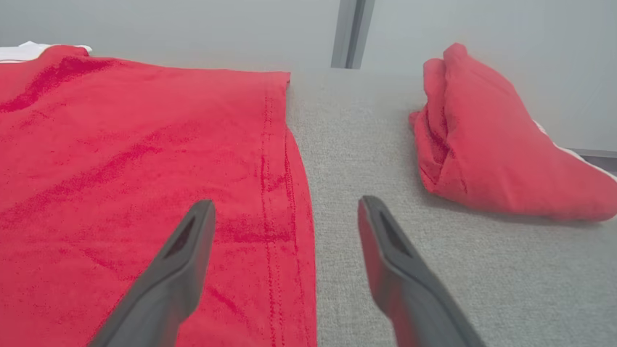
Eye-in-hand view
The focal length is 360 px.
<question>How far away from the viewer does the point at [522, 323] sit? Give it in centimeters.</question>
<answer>About 20.3 centimeters from the camera.</answer>
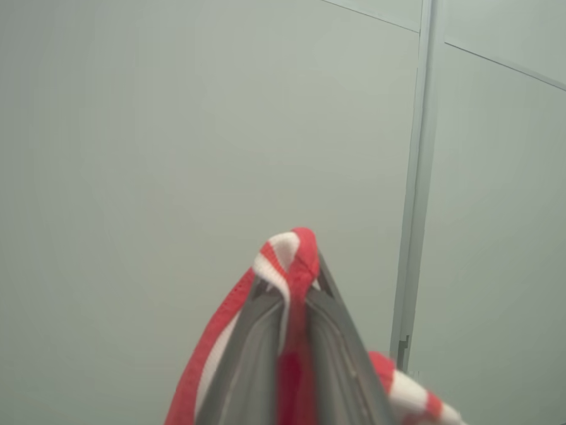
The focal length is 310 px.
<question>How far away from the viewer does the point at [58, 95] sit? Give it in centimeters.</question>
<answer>About 50.0 centimeters from the camera.</answer>
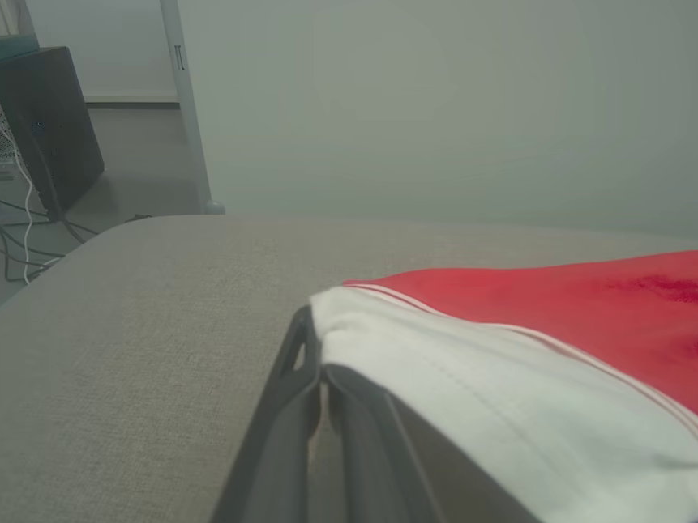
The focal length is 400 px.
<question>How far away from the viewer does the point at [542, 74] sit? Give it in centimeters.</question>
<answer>About 59.8 centimeters from the camera.</answer>
